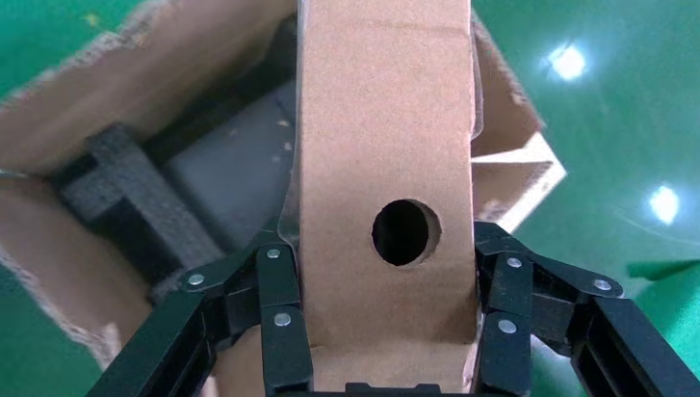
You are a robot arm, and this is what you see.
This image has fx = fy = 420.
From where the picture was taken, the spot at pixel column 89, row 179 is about 43.2 centimetres away.
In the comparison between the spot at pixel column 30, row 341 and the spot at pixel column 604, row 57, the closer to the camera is the spot at pixel column 30, row 341.
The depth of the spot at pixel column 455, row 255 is 12.0 centimetres.
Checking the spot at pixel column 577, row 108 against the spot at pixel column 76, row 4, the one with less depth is the spot at pixel column 76, row 4.
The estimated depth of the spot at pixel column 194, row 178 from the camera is 54.1 centimetres.
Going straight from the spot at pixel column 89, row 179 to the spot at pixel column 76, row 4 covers 21.3 centimetres.
